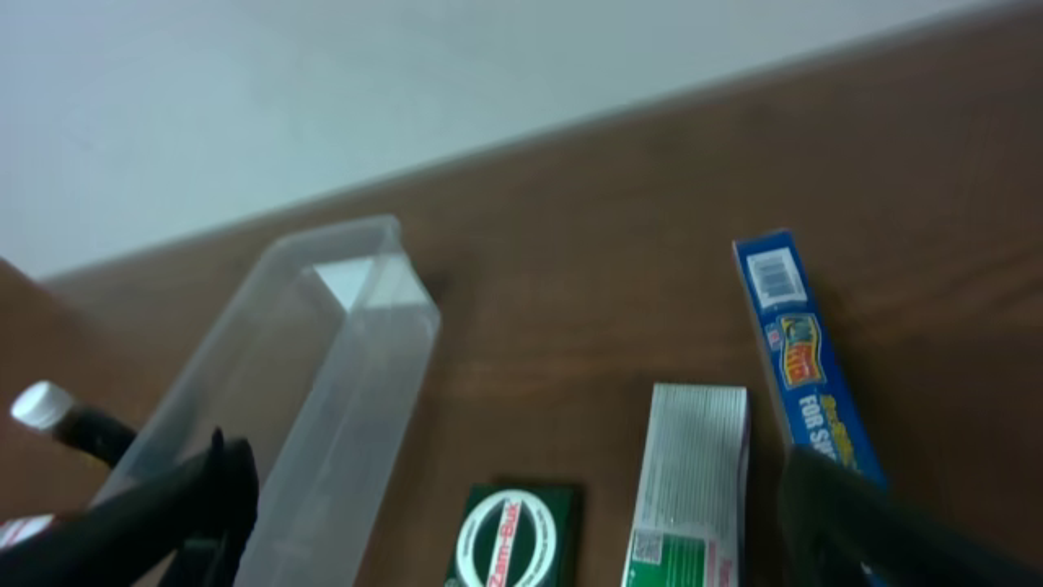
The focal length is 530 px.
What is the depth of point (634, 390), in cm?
33.6
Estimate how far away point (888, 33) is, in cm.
50.4
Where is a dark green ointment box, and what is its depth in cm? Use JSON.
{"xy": [519, 529], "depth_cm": 27.4}
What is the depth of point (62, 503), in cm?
46.1
